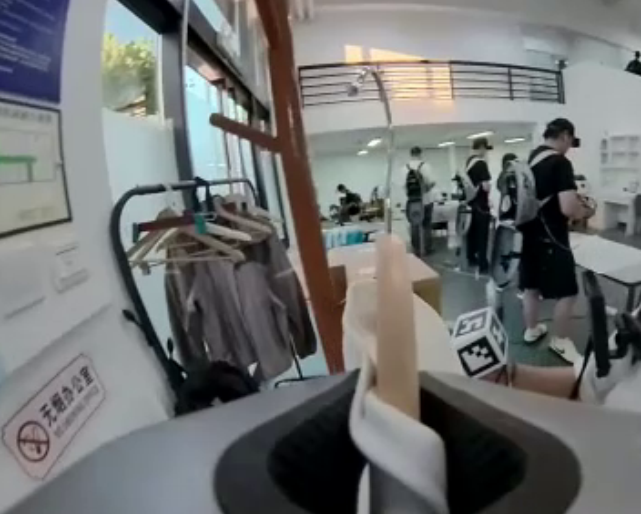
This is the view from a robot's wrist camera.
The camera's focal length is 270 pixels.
Relative to the camera, the point at (605, 132) sits at a depth of 3.38 m.
Of the two, the point at (166, 288) and the point at (306, 93), the one nearest the camera is the point at (166, 288).
Checking the point at (448, 81) against the point at (270, 299), the one with less depth is the point at (270, 299).
